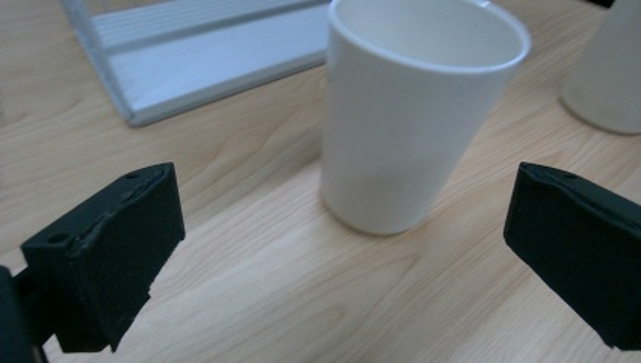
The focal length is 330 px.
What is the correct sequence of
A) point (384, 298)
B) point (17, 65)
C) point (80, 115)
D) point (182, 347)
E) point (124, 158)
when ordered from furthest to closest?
point (17, 65)
point (80, 115)
point (124, 158)
point (384, 298)
point (182, 347)

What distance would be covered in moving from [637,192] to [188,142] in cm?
30.6

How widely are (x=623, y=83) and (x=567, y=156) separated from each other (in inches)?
2.38

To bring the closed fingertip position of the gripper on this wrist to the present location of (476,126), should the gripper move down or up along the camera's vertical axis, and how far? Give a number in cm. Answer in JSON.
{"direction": "up", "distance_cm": 2.4}

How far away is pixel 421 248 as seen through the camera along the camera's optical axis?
180 millimetres

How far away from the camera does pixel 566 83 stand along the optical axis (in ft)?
0.901

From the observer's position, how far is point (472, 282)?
0.556 ft

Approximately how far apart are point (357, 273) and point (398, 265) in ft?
0.074

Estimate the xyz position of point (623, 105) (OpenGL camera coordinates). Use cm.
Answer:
(22.1, 5.6, -23.8)

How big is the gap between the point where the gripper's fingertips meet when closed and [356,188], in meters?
0.047

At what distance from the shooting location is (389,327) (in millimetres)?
152

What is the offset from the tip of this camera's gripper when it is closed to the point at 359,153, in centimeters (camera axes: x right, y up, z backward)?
(0.7, 1.4, -3.0)

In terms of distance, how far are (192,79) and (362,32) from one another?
148 millimetres

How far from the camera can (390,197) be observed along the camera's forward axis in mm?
156

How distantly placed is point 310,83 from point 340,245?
15.2 cm

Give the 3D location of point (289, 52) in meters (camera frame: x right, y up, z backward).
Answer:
(-0.026, 0.109, -0.276)

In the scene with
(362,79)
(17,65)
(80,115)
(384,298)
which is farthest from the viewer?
(17,65)

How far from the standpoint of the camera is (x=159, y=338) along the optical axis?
0.141 m

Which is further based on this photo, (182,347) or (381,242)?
(381,242)

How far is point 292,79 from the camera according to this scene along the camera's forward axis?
10.82 inches

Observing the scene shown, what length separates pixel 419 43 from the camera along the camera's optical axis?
159 millimetres

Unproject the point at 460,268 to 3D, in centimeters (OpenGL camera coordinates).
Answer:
(7.4, -4.6, -17.4)

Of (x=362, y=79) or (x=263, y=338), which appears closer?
(x=362, y=79)

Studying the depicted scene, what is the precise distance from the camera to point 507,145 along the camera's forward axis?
9.61 inches

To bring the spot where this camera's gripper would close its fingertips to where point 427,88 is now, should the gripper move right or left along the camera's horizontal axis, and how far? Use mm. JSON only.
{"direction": "right", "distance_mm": 25}

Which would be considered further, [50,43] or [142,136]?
[50,43]

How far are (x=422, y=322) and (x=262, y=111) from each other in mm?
176
